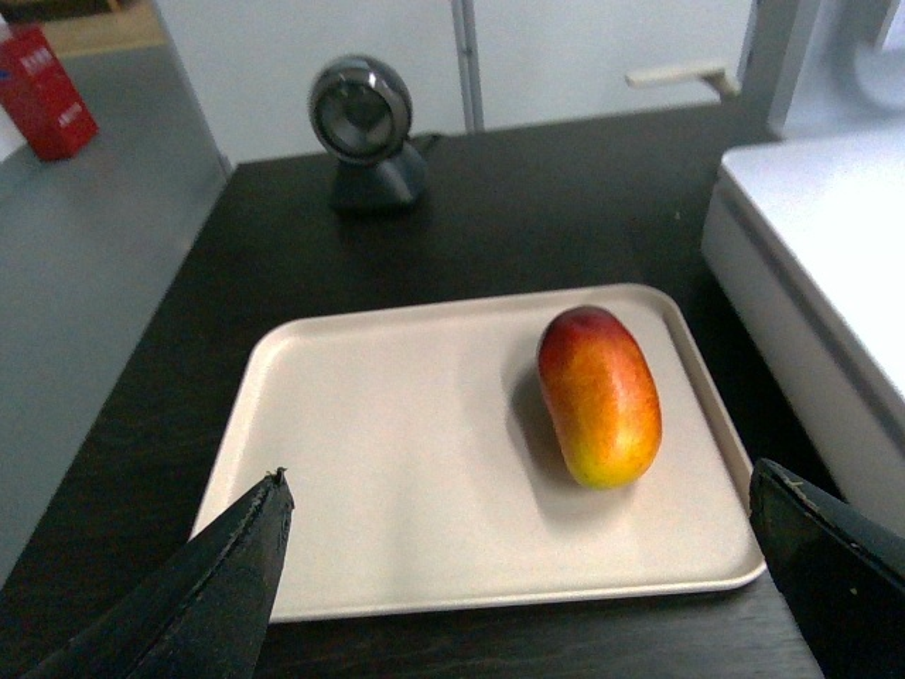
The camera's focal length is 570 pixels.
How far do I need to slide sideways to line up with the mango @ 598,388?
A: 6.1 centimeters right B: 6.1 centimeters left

A

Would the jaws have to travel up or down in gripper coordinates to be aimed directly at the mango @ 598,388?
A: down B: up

A

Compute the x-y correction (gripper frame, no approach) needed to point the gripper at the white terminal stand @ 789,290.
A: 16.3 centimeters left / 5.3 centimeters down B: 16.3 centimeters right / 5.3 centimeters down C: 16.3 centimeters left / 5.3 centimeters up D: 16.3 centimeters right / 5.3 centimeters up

B

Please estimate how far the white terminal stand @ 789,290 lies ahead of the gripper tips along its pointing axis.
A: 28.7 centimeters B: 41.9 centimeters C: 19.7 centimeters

C

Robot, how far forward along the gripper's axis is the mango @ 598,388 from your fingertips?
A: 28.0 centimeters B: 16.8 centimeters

B

